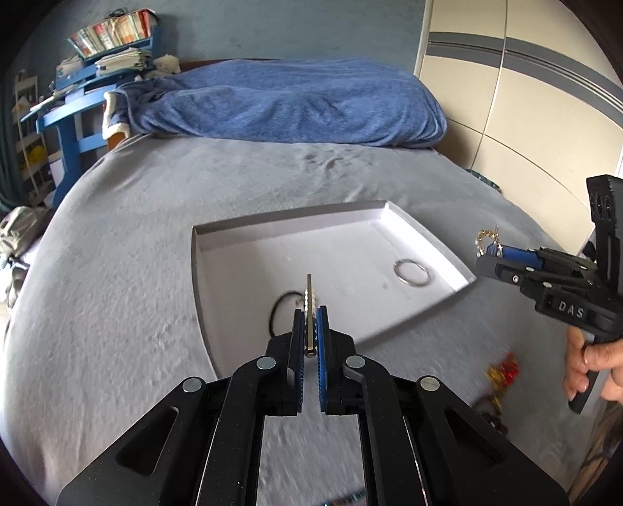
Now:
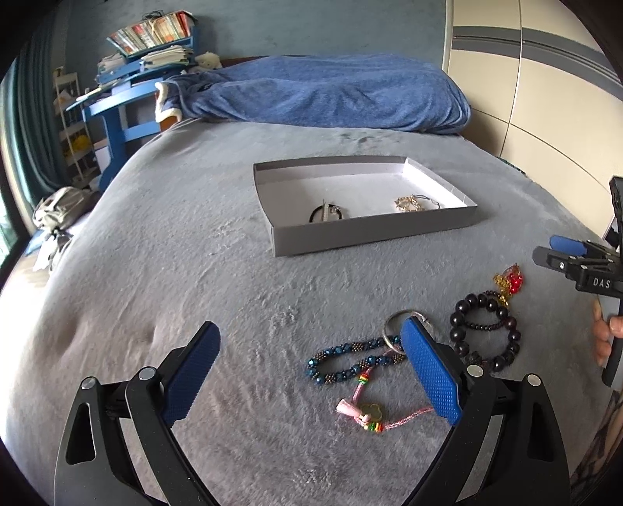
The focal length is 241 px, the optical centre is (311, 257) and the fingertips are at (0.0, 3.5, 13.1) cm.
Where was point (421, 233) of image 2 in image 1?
[410, 328]
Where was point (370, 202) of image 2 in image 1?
[345, 276]
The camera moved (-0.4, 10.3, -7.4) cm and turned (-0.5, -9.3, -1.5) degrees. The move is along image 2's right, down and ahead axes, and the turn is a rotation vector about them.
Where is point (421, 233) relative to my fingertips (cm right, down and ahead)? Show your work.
In image 1: (410, 328)
Lens distortion: too large to triangulate
Depth ≈ 27.8 cm
Right of the camera ≈ 13.7 cm
Down from the camera ≈ -3.0 cm
Offset = (right, down, depth) - fingertips = (13.7, -3.0, 27.8) - (0.0, 3.5, 13.1) = (13.7, -6.5, 14.7) cm
If I closed now, would that point be between the fingertips? no
